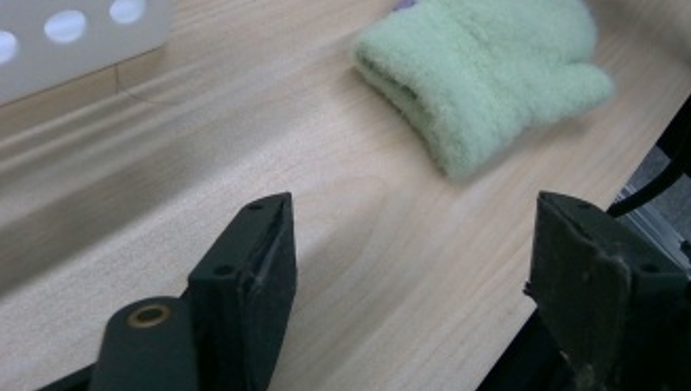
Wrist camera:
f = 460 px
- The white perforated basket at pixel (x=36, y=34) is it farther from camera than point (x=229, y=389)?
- Yes
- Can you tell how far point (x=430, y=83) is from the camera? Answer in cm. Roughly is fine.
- 15 centimetres
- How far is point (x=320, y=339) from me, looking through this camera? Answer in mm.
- 121 millimetres
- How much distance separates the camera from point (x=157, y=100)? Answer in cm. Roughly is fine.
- 14 centimetres
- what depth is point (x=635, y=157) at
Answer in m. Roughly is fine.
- 0.20 metres
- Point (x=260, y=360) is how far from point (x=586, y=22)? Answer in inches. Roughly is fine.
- 7 inches
